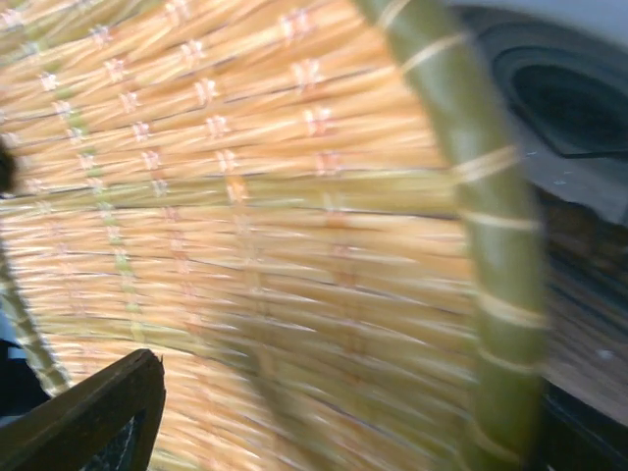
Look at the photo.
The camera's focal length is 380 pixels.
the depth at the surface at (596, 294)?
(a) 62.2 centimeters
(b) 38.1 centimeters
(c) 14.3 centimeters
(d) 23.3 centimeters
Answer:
(d) 23.3 centimeters
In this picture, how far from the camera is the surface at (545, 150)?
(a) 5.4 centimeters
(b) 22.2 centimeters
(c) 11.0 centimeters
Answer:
(b) 22.2 centimeters
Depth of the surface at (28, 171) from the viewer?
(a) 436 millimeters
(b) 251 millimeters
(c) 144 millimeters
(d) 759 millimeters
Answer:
(c) 144 millimeters
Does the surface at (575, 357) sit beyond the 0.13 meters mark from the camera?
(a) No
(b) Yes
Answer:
(b) Yes
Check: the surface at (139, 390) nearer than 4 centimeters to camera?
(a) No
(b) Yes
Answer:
(a) No
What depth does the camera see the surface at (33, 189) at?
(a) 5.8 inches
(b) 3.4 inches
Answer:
(a) 5.8 inches
